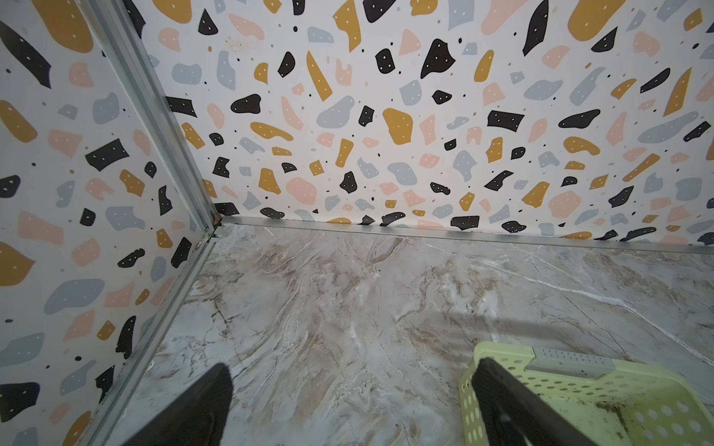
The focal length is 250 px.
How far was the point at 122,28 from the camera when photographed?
0.308 metres

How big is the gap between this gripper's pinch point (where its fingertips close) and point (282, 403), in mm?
262

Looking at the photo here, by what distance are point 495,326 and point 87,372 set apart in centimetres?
54.8

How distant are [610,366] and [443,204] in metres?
0.300

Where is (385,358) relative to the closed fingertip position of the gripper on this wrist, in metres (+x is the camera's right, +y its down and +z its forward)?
(0.042, 0.112, 0.238)

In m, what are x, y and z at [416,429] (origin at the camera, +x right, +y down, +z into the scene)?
(0.071, 0.214, 0.283)

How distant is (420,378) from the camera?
1.043ft

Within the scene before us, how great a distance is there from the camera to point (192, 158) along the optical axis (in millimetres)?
435

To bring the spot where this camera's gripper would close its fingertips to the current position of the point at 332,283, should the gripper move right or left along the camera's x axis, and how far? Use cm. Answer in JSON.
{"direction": "left", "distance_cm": 3.5}

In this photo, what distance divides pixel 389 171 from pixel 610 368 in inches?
13.91

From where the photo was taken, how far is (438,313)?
1.238ft

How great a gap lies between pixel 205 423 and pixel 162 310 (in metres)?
0.440

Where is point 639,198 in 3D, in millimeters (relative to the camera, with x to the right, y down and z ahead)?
(521, -51, 454)

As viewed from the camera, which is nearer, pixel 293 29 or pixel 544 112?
pixel 293 29

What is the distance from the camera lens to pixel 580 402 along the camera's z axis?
0.304m

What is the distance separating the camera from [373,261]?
438mm

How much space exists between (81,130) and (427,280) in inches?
19.58

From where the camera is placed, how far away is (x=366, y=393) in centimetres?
30.6

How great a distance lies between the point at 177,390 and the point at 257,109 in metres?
0.367

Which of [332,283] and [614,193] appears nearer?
[332,283]

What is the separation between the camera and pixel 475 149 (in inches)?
15.99

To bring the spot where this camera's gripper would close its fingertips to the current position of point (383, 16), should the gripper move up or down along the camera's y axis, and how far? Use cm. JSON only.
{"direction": "up", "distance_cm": 28.6}

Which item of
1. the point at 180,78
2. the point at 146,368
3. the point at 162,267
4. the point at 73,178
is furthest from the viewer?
the point at 162,267

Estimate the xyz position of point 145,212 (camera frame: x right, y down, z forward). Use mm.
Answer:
(-321, -22, 385)

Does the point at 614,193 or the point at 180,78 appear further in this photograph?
the point at 614,193

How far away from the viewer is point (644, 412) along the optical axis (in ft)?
0.896

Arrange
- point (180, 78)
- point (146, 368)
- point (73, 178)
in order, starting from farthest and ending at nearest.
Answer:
point (180, 78), point (146, 368), point (73, 178)
